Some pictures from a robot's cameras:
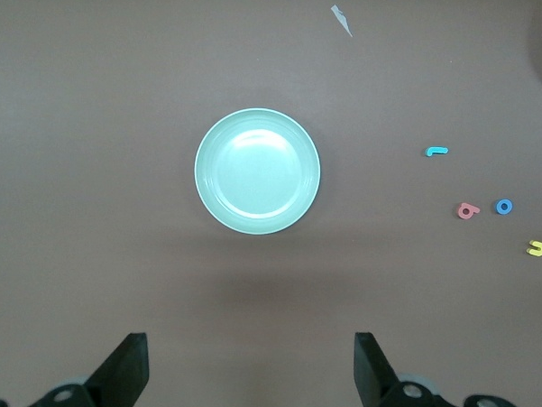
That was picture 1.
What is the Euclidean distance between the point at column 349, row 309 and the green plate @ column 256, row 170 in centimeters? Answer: Roughly 28.8 cm.
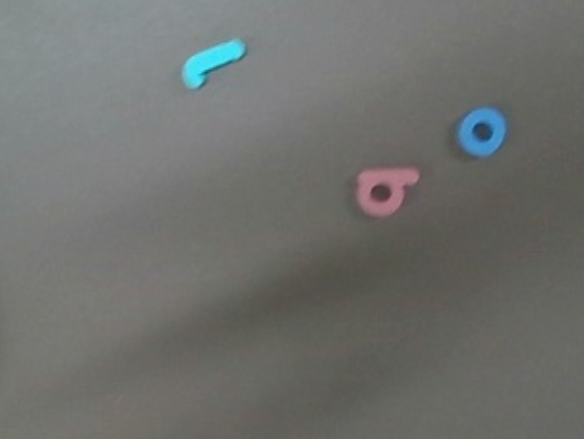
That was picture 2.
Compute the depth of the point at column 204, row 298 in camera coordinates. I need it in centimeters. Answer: Maybe 41.7 cm.
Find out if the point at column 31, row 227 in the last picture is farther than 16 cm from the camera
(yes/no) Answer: Yes.
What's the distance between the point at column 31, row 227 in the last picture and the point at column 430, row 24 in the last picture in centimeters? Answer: Straight line: 23.6 cm.
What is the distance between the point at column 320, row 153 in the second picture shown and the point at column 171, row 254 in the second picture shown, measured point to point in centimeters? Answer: About 9.8 cm, straight-line.
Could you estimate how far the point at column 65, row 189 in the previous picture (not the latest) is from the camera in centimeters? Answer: The point at column 65, row 189 in the previous picture (not the latest) sits about 59.2 cm away.
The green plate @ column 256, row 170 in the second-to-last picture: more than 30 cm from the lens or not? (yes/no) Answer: Yes.
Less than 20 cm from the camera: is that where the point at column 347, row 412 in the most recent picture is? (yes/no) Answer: No.
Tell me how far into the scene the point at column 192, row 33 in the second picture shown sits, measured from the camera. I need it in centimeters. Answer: That's 38.7 cm.
